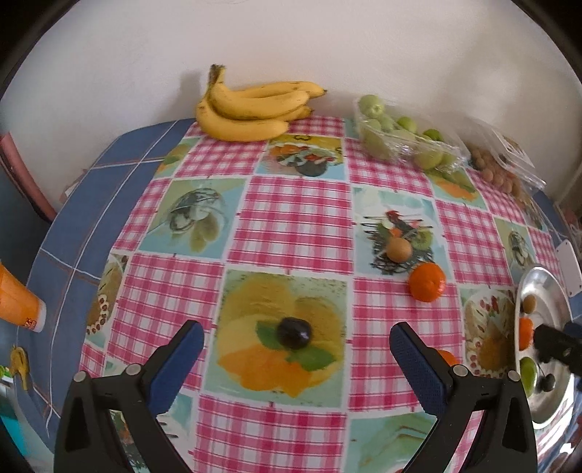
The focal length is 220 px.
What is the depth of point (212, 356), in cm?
16.9
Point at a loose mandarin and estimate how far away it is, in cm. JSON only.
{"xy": [427, 287], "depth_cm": 17.1}
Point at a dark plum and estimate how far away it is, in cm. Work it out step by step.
Position in the image: (295, 332)
Opposite edges: (275, 329), (311, 339)
Size in the image = sqrt((311 - 275)**2 + (339 - 329)**2) = 37 px
Physical size ~ 2.9 cm
Distance from the camera = focal length * physical size / size in the image = 220 * 2.9 / 37 = 17.2 cm
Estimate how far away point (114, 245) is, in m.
0.22
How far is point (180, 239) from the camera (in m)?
0.23
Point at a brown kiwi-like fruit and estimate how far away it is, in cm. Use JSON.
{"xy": [399, 249], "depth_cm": 20.1}
